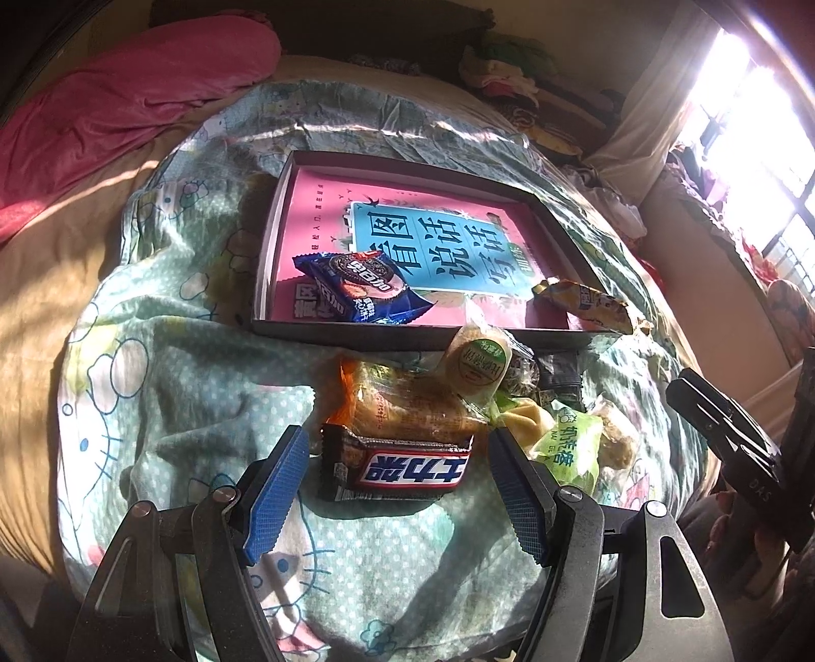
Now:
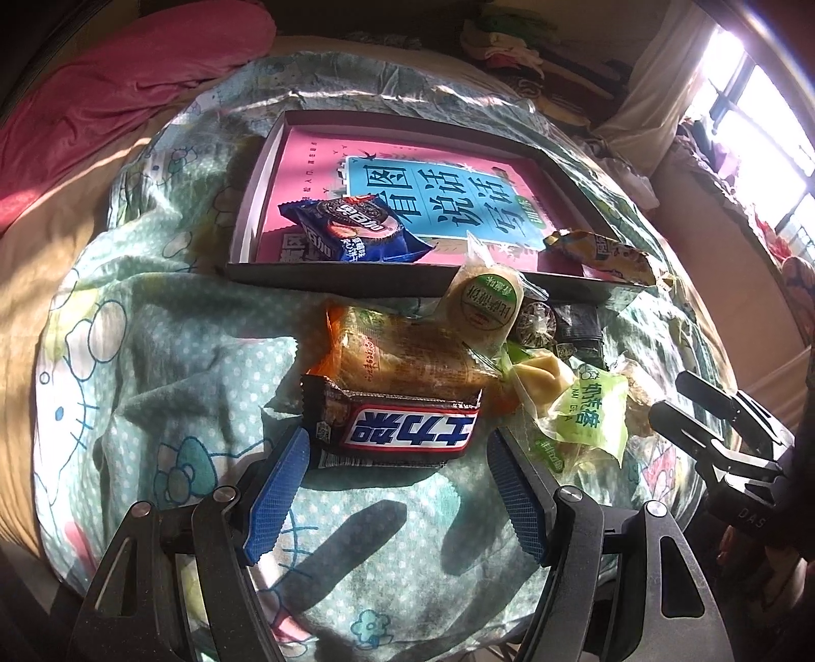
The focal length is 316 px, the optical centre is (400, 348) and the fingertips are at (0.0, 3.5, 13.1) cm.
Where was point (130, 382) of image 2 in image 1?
[156, 419]
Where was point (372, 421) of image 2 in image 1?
[383, 464]
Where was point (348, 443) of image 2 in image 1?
[363, 481]
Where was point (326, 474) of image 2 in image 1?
[342, 506]
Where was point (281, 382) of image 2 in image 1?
[302, 427]
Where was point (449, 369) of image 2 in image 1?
[446, 418]
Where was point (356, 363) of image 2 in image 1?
[369, 414]
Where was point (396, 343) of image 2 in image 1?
[401, 396]
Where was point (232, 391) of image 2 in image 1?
[260, 436]
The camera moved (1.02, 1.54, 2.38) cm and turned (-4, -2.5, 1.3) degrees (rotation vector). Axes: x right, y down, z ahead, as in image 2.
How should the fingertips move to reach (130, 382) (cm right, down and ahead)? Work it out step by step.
Same point in image 1: (156, 419)
Lens distortion: too large to triangulate
Depth by eye ≈ 11.4 cm
Right of the camera ≈ -13.6 cm
Down from the camera ≈ 1.7 cm
From the fingertips = (right, down, depth) - fingertips = (-13.6, 1.7, 11.4) - (0.0, 3.5, 13.1) = (-13.6, -1.8, -1.7) cm
Is that point where the fingertips would close? no
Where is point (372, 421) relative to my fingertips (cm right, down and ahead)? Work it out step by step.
Same point in image 1: (383, 464)
Lens distortion: small
Corrected for the turn = (383, 464) rotated by (4, 2.5, -1.3) degrees = (399, 440)
Parallax in x = 399 - 372 = 27 px
Pixels from centre = 399 - 400 = -1 px
Depth = (focal length × move right - pixels from centre × move ahead) / parallax = (316 × 1.02 - (-1) × 2.38) / 27 = (322.32 - (-2.38)) / 27 = 324.7 / 27 = 12.0 cm
Right of the camera = (x - centre x) × depth / focal length = (372 - 400) × 12.0 / 316 = -1.1 cm
Down from the camera = (y - centre y) × depth / focal length = (421 - 348) × 12.0 / 316 = 2.8 cm
From the fingertips = (right, down, depth) - fingertips = (-1.1, 2.8, 12.0) - (0.0, 3.5, 13.1) = (-1.1, -0.7, -1.1) cm
Is that point where the fingertips would close? yes
